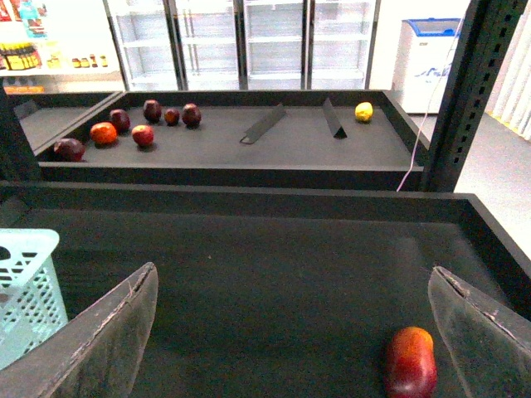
Using the camera on my hand, how far up or down is the red fruit near (411, 363) from where I point? (Unit: cm) Leave out the unit. Positive means up.

-34.3

Is the red fruit near (411, 363) positioned to the left or right of the gripper in this frame?

right

12 centimetres forward along the gripper axis — would that still leave it short of the red fruit near (411, 363)? Write 1 for yes and 0 for no.

1

